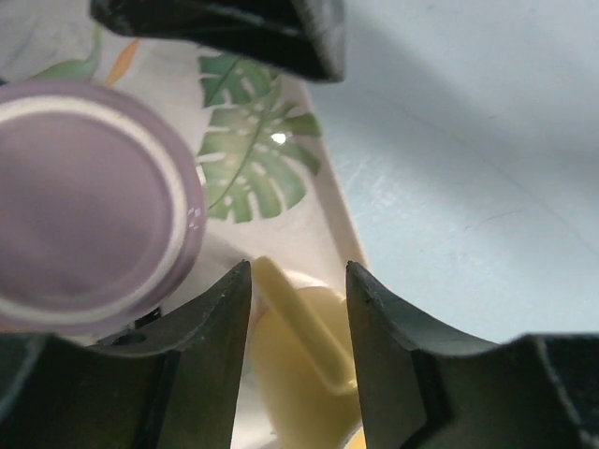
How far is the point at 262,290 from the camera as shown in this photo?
17.7cm

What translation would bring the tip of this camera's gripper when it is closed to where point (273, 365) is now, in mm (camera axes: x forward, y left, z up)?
(33, 13, -51)

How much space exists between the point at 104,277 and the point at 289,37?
0.09 metres

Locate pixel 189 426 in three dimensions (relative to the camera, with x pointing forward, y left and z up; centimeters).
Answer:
(7.3, 2.3, -4.0)

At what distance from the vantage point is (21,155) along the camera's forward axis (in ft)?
0.35

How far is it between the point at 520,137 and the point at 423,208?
0.09 m

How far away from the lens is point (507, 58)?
25.3cm

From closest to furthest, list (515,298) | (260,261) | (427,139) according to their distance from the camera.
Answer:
(260,261) → (427,139) → (515,298)

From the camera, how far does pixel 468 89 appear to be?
9.76 inches

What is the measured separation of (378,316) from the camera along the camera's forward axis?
9.0 centimetres

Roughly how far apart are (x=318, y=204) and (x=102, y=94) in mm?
137

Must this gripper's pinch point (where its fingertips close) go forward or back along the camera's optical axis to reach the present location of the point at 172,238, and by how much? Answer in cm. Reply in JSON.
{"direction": "back", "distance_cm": 2.7}

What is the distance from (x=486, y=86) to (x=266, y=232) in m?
0.18

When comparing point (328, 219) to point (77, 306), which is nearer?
point (77, 306)

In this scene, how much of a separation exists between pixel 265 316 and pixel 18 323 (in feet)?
0.42

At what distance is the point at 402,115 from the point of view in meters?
0.24

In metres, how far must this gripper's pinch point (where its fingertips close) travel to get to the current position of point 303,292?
0.08

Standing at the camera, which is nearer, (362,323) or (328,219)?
(362,323)

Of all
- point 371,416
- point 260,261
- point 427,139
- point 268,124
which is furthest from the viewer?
point 427,139

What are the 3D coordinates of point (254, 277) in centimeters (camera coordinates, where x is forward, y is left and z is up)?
(18.4, 2.4, -2.5)

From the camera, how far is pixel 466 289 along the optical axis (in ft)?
0.88

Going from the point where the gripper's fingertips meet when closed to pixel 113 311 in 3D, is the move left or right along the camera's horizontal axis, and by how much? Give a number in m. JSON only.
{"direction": "left", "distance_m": 0.061}

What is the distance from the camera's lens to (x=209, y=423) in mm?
86

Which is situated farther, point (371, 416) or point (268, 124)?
point (268, 124)

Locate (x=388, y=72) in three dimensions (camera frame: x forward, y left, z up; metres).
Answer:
(0.231, -0.055, 0.098)

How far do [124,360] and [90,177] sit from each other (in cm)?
8.7

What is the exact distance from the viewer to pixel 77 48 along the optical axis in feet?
0.59
